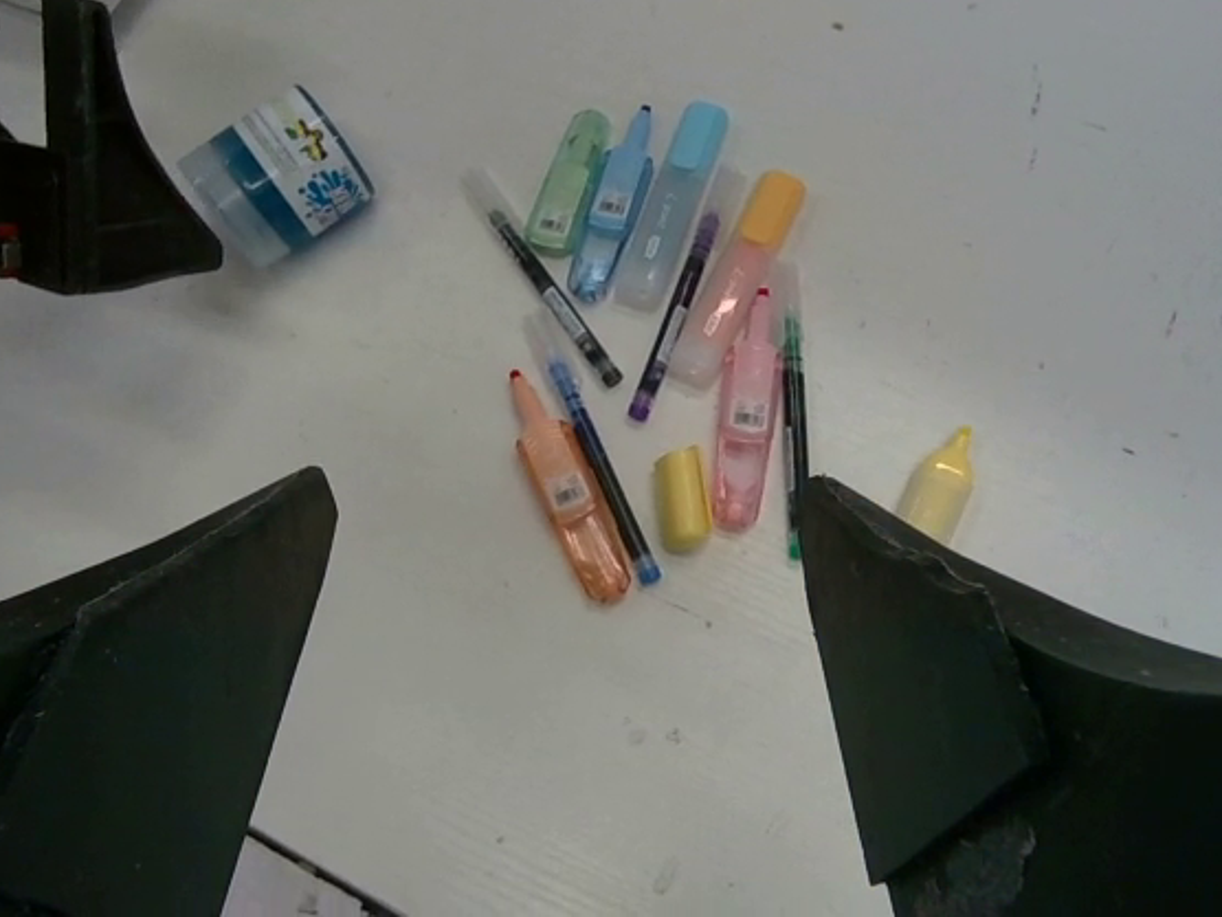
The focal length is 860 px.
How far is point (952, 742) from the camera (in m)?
0.09
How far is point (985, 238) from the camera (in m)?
0.42
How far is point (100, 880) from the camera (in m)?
0.08
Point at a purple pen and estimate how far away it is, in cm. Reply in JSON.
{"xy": [726, 190], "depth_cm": 43.9}
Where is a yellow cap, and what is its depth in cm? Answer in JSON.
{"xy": [682, 500], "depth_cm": 36.8}
